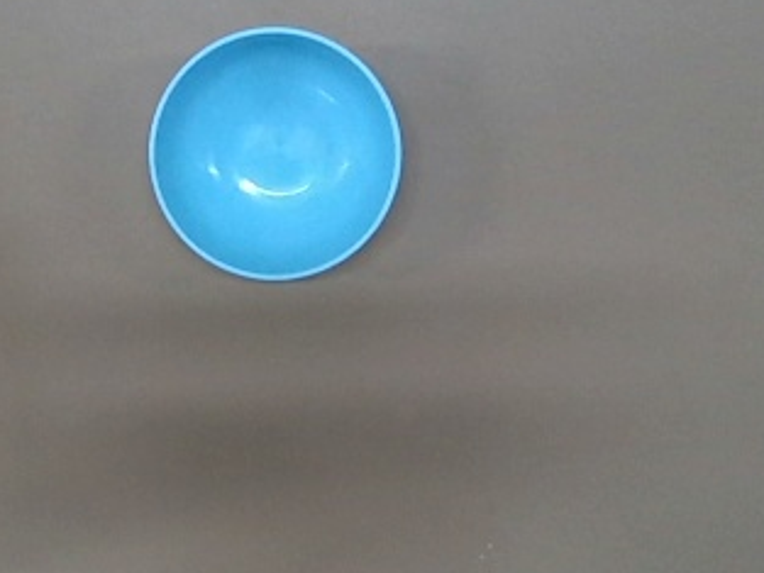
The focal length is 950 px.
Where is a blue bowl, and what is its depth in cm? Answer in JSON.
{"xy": [274, 154], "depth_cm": 54.3}
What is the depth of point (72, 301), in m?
0.58
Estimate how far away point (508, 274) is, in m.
0.56
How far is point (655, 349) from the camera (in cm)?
55.8
